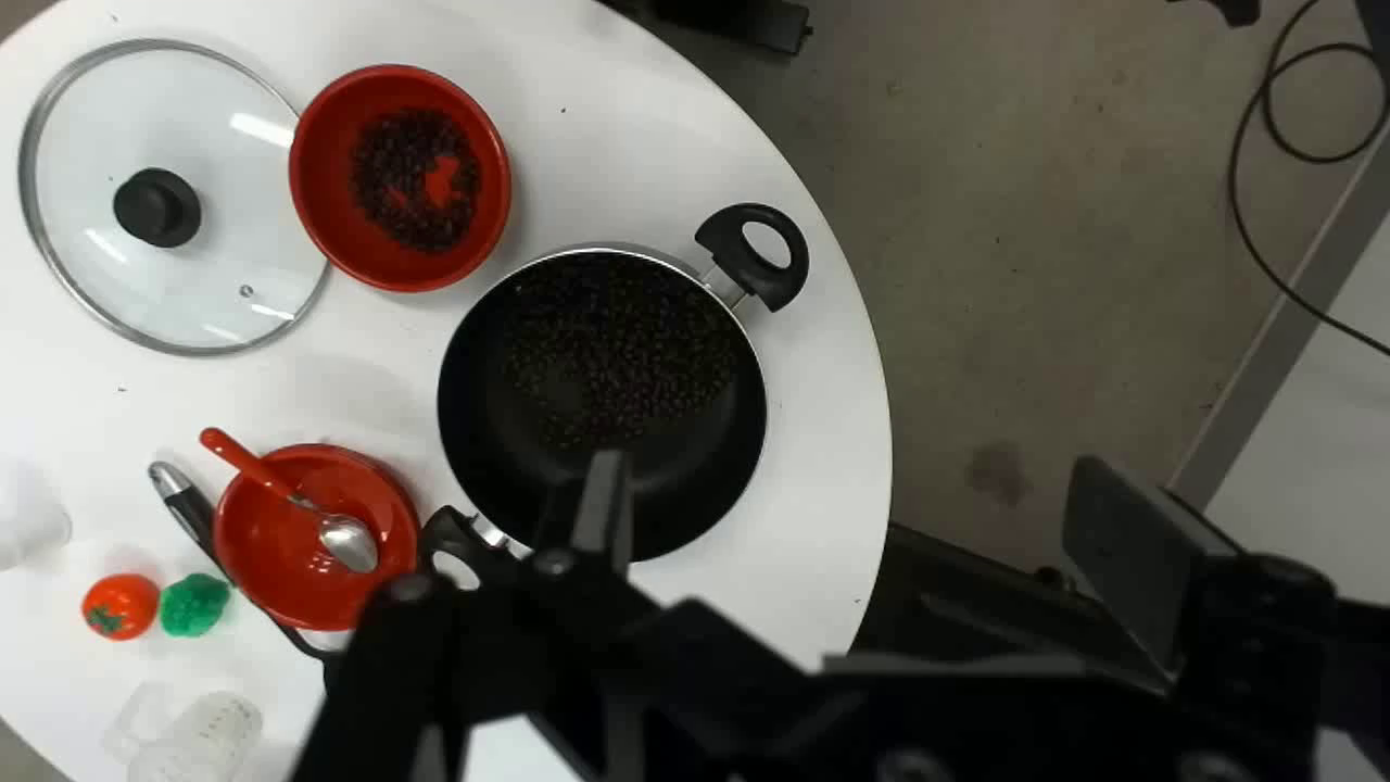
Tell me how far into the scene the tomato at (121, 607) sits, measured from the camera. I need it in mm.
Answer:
Approximately 683 millimeters
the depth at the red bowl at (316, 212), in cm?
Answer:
Approximately 59.2 centimeters
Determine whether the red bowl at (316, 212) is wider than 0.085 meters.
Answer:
Yes
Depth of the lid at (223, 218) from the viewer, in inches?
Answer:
Approximately 25.1 inches
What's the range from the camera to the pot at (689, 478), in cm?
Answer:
Approximately 67.0 centimeters
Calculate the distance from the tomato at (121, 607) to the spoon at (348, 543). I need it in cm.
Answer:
Approximately 20.1 centimeters
